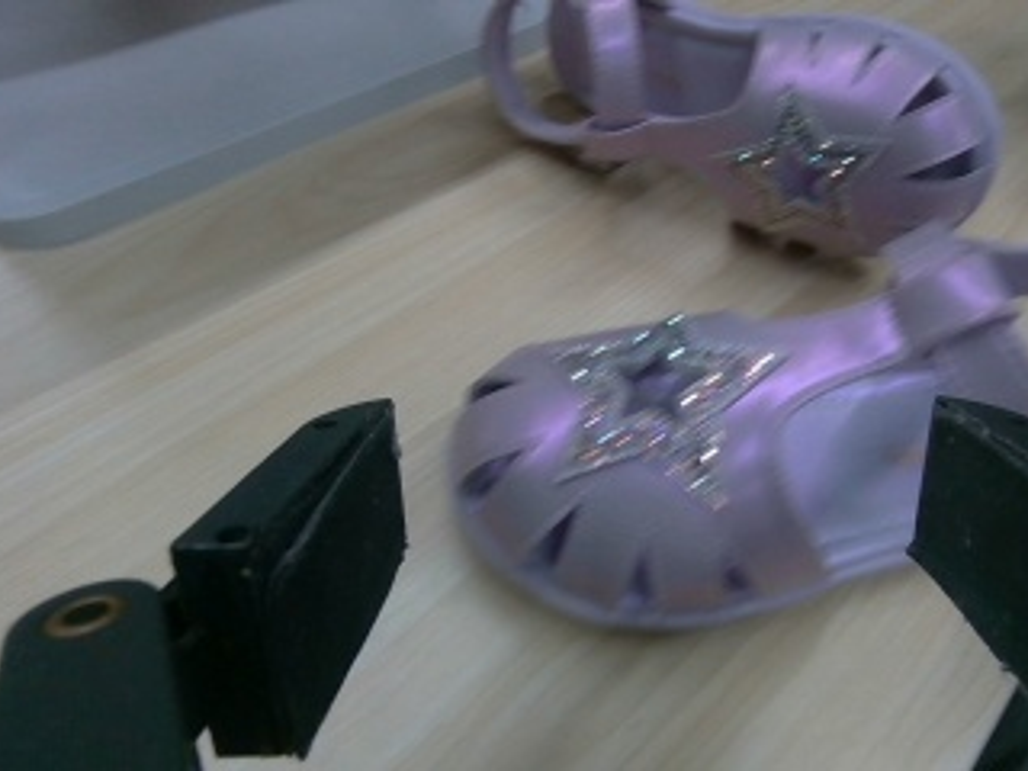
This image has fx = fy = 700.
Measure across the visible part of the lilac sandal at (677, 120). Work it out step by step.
Actual size: about 16.8 cm
Opposite edges: (498, 105), (997, 147)
Size in the image = sqrt((997 - 498)^2 + (147 - 105)^2) = 501 px
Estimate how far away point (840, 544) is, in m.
0.154
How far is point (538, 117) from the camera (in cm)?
26.3
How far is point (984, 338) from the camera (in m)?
0.132
